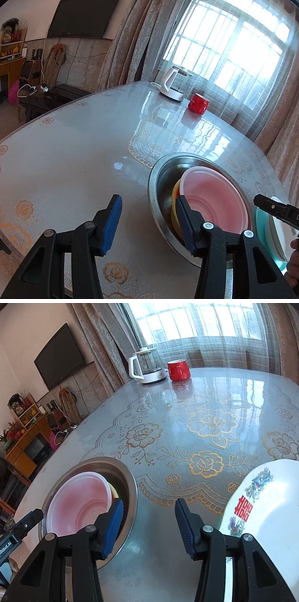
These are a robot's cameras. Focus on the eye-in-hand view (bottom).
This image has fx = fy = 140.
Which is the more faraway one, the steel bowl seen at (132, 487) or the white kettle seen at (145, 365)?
The white kettle
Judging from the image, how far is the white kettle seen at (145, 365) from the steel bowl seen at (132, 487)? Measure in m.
0.596 meters
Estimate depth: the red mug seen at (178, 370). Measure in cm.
48.6 centimeters
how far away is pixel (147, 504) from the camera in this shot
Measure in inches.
7.5 inches
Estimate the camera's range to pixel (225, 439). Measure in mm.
236 millimeters
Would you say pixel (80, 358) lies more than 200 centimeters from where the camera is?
No
